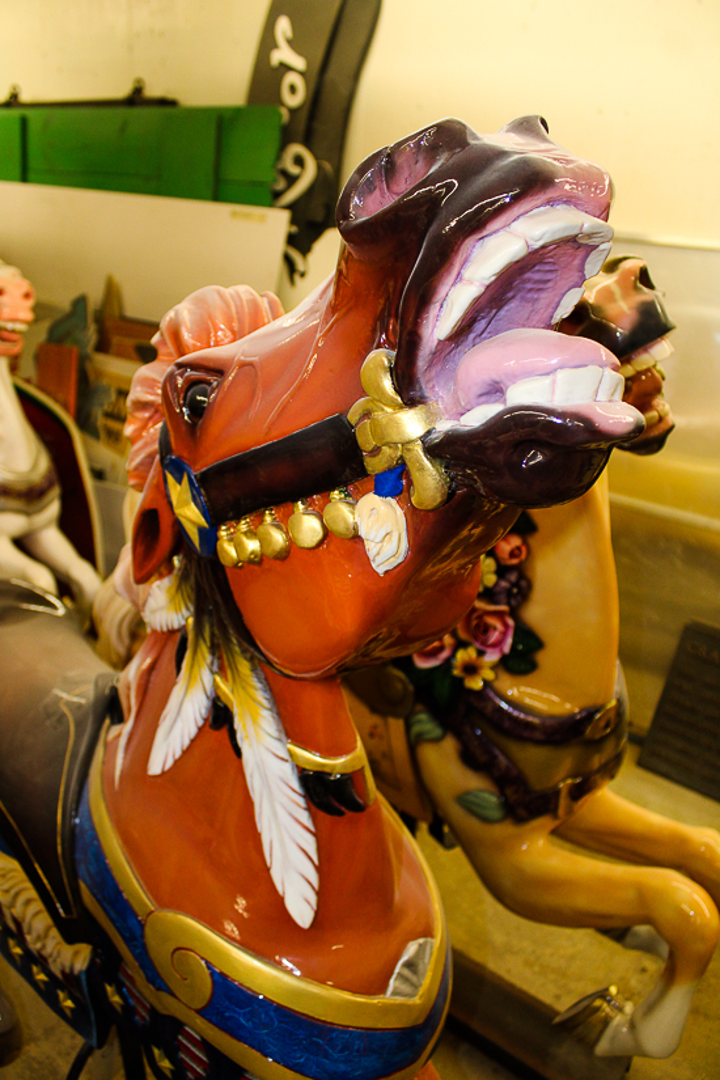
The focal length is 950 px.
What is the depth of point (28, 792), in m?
1.181
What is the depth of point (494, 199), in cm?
59.2
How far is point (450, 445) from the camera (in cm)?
62.6
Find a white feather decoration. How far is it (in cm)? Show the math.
Position in the image: (274, 790)
Endpoints: (234, 646), (308, 926)
Size in the image = sqrt((308 - 234)**2 + (926 - 646)**2) = 290 px
True size ~ 27.0 cm
Distance from the camera = focal length * true size / size in the image = 950 * 27.0 / 290 = 88.4 cm
